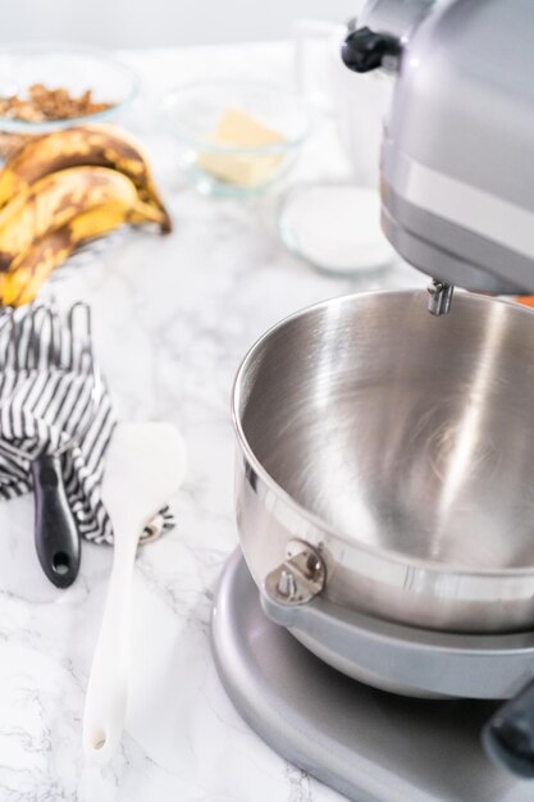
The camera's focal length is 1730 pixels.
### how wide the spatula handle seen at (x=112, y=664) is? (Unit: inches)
Roughly 0.9 inches.

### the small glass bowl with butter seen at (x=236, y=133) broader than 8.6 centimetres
yes

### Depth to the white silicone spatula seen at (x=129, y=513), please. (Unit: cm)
I'd say 126.8 centimetres.

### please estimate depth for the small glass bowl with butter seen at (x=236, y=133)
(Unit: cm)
It's about 173.5 centimetres away.

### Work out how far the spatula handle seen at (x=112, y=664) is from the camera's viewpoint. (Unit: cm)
Around 115.1 centimetres.

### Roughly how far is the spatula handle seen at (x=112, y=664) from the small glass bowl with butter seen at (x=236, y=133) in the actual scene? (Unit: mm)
It comes to 736 millimetres.

